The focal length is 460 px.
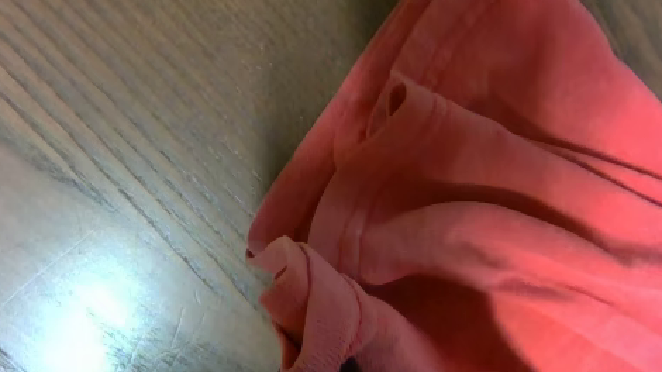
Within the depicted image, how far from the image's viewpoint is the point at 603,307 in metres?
0.199

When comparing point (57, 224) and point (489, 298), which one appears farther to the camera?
point (489, 298)

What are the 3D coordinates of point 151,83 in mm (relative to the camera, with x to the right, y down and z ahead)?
(-66, -38, 169)

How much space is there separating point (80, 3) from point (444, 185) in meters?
0.149

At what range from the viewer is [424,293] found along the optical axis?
0.182 m

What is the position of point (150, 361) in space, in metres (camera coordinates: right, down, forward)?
(-0.071, 0.069, 0.174)

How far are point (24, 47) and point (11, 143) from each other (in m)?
0.034

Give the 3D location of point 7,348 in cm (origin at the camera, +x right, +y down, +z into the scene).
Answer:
(-12.1, 6.1, 16.3)

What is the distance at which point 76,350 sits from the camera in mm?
168

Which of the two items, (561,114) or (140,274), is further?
(561,114)

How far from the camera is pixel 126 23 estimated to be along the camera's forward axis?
16.6 centimetres

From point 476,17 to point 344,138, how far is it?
7.2 cm

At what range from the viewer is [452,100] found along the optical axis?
0.185 m

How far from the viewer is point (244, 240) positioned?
7.04 inches

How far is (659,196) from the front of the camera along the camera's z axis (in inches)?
8.10

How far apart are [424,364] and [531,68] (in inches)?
4.93

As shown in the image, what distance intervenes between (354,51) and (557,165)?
9.5 centimetres

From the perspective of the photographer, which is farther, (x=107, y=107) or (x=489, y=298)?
(x=489, y=298)

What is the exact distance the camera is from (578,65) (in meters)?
0.192

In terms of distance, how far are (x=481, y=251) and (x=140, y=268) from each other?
13.3 cm

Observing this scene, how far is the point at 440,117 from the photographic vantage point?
0.177m
